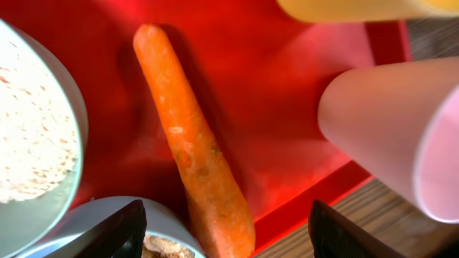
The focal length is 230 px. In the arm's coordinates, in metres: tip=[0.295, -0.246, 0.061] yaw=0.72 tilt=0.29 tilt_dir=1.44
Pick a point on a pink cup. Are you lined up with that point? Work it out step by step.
Pink cup: pixel (386, 129)
Spot straight below the gripper: (215, 177)
Error right in the image: about 0.069 m
Error up in the image: about 0.032 m
Image right, in the arm's axes = (cos(yaw), sin(yaw)) = (cos(0.72), sin(0.72)) = (0.752, 0.659)
Image up, in the arm's axes = (-sin(yaw), cos(yaw)) = (-0.659, 0.752)
Move = error right * image right + error up * image up = 0.069 * (0.752, 0.659) + 0.032 * (-0.659, 0.752) = (0.031, 0.070) m
Goal = tip + move = (0.295, -0.246) + (0.031, 0.070) = (0.326, -0.176) m
Distance to move = sqrt(0.031^2 + 0.070^2) = 0.077 m
Lined up (within 0.02 m)? 0.077 >= 0.02, so no
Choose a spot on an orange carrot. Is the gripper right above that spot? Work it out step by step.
Orange carrot: pixel (190, 143)
Spot straight below the gripper: (215, 177)
Error right in the image: about -0.012 m
Error up in the image: about 0.018 m
Image right, in the arm's axes = (cos(yaw), sin(yaw)) = (cos(0.72), sin(0.72)) = (0.752, 0.659)
Image up, in the arm's axes = (-sin(yaw), cos(yaw)) = (-0.659, 0.752)
Move = error right * image right + error up * image up = -0.012 * (0.752, 0.659) + 0.018 * (-0.659, 0.752) = (-0.021, 0.006) m
Goal = tip + move = (0.295, -0.246) + (-0.021, 0.006) = (0.274, -0.240) m
Distance to move = sqrt((-0.021)^2 + 0.006^2) = 0.022 m
Lined up (within 0.02 m)? 0.022 >= 0.02, so no
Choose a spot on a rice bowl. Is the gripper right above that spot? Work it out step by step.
Rice bowl: pixel (29, 136)
Spot straight below the gripper: (215, 177)
Error right in the image: about -0.096 m
Error up in the image: about 0.021 m
Image right, in the arm's axes = (cos(yaw), sin(yaw)) = (cos(0.72), sin(0.72)) = (0.752, 0.659)
Image up, in the arm's axes = (-sin(yaw), cos(yaw)) = (-0.659, 0.752)
Move = error right * image right + error up * image up = -0.096 * (0.752, 0.659) + 0.021 * (-0.659, 0.752) = (-0.086, -0.047) m
Goal = tip + move = (0.295, -0.246) + (-0.086, -0.047) = (0.209, -0.293) m
Distance to move = sqrt((-0.086)^2 + (-0.047)^2) = 0.098 m
Lined up (within 0.02 m)? 0.098 >= 0.02, so no
